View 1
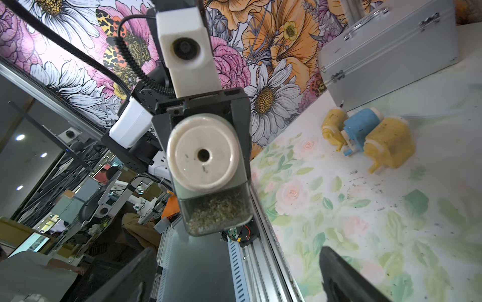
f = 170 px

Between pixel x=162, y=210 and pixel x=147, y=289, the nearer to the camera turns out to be pixel x=147, y=289.
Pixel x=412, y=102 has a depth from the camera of 41.0 centimetres.
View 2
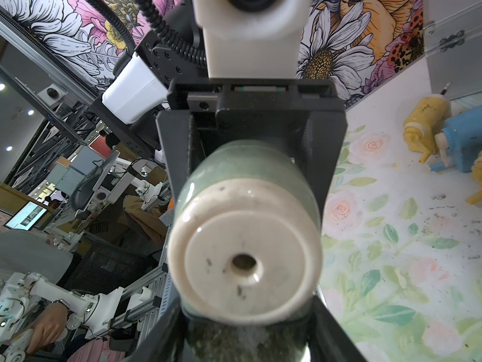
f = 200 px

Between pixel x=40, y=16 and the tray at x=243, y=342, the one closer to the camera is the tray at x=243, y=342.
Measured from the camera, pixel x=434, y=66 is 39.2 centimetres away.
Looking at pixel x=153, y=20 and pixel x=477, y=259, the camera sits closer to pixel x=153, y=20.
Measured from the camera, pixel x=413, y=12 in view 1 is 36.6 centimetres away.
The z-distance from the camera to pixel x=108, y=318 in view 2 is 73.8 centimetres.
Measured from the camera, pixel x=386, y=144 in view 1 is 32.4 centimetres away.
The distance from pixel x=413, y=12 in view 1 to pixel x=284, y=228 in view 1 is 54.2 centimetres.
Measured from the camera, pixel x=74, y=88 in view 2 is 60.0 centimetres away.
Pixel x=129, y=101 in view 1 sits 30.6 centimetres from the camera.
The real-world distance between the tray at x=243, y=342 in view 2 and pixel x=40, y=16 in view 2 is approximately 80.6 centimetres.
